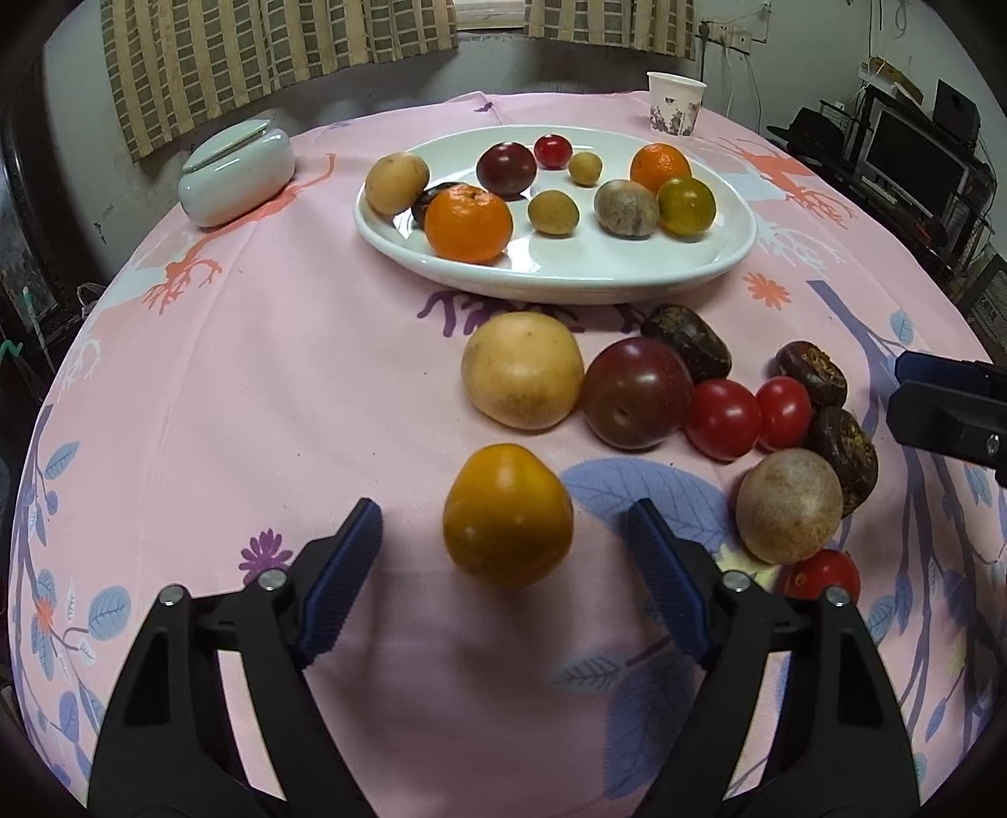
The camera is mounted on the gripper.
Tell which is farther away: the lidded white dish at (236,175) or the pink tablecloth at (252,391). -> the lidded white dish
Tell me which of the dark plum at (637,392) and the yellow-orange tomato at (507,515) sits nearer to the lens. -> the yellow-orange tomato
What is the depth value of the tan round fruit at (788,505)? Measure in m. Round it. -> 0.09 m
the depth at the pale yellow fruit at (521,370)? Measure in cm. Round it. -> 13 cm
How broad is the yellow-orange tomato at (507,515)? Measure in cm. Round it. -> 4 cm
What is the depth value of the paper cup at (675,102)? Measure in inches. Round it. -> 12 in
